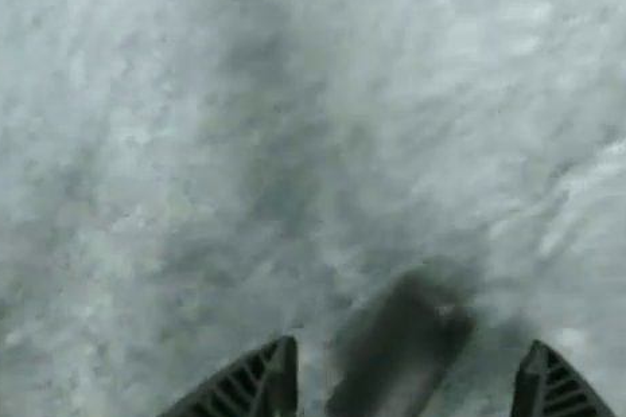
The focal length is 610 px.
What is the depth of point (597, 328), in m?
0.12
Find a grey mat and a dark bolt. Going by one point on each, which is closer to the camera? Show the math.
Grey mat: at (98, 121), depth ≈ 17.6 cm
Dark bolt: at (396, 347), depth ≈ 12.1 cm
Comparison: 12.1 < 17.6
Answer: dark bolt
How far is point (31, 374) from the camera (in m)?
0.17
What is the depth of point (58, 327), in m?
0.17
